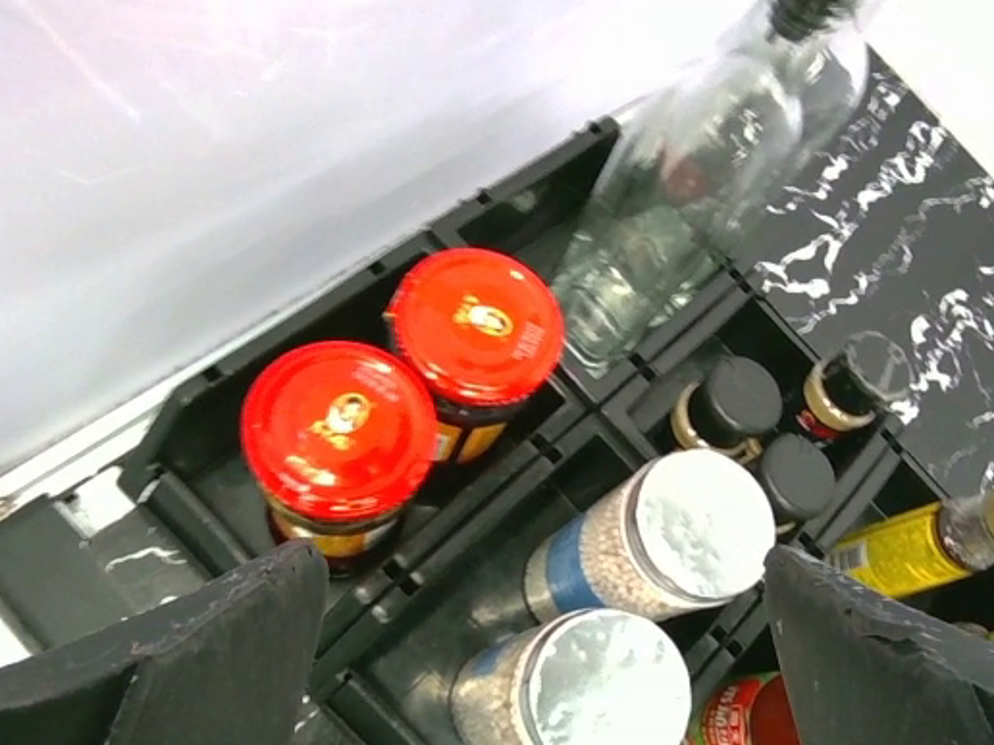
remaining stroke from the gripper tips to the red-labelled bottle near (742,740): 4.0 cm.
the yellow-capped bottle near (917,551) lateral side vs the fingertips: Right.
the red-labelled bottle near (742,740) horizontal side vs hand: Right.
